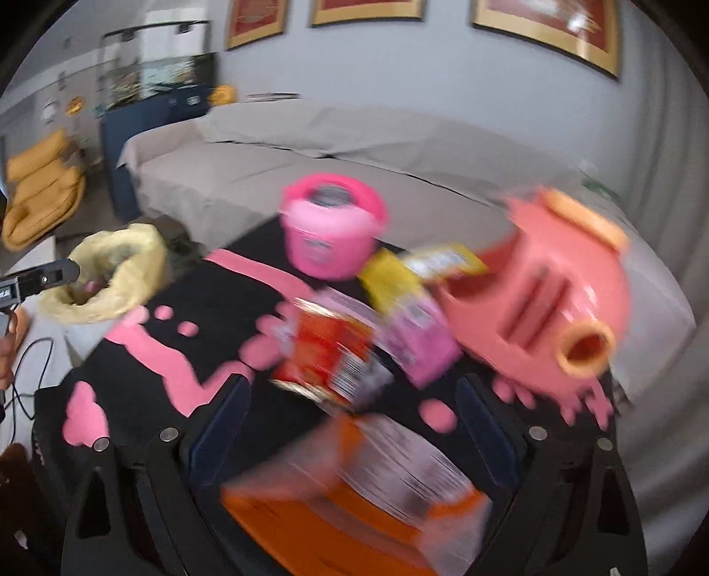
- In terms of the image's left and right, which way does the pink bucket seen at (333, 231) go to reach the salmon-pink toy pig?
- Right
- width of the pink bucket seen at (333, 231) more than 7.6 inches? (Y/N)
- N
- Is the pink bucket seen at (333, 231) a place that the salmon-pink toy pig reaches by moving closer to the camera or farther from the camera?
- Farther
